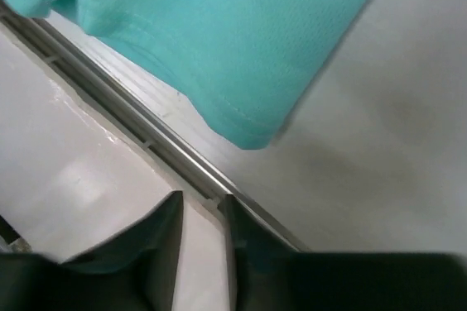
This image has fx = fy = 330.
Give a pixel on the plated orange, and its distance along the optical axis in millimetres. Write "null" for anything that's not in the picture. null
